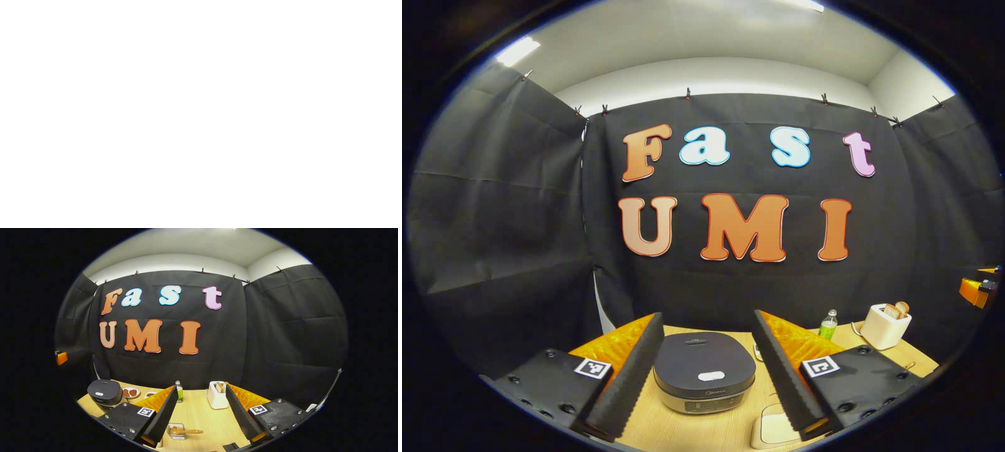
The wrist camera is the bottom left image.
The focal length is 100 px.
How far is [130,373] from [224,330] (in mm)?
1023

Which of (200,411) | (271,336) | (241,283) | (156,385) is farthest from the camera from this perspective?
(241,283)

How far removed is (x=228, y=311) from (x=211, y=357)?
523 millimetres

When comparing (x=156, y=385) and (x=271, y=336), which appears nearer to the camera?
(x=271, y=336)

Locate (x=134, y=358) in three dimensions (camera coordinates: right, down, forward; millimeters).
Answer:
(-593, 169, 748)

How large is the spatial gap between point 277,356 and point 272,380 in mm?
214

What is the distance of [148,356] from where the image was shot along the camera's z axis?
30.64 inches

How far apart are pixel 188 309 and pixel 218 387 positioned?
733 mm

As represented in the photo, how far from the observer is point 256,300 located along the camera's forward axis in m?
0.78

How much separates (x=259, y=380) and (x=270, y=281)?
102.4cm

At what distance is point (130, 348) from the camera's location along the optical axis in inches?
28.89

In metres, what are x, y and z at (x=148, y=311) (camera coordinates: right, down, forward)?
(-0.450, -0.301, 0.755)

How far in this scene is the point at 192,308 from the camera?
0.84 metres

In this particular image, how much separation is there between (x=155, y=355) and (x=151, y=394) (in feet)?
1.25

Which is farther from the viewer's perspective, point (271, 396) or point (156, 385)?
point (156, 385)

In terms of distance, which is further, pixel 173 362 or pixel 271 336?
pixel 173 362

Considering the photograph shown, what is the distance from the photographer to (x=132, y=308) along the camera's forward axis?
28.09 inches

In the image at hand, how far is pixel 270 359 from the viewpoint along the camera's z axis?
632 millimetres

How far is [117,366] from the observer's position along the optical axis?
2.327ft

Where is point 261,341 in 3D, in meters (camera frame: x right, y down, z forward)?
(0.540, -0.012, 0.746)

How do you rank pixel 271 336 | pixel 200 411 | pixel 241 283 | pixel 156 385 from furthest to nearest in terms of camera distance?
pixel 241 283
pixel 156 385
pixel 271 336
pixel 200 411

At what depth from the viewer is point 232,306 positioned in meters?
0.90

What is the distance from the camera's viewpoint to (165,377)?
0.82 meters
